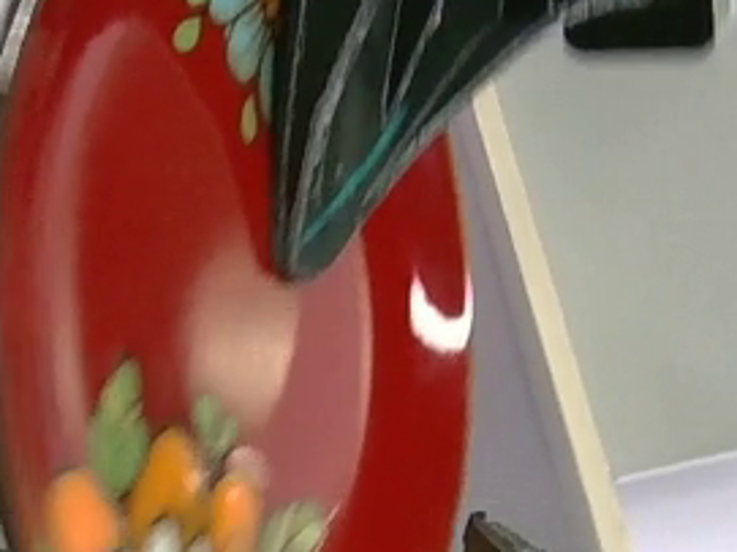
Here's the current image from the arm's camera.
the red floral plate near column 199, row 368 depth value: 171 mm
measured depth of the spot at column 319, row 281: 211 mm
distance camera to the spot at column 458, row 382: 242 mm
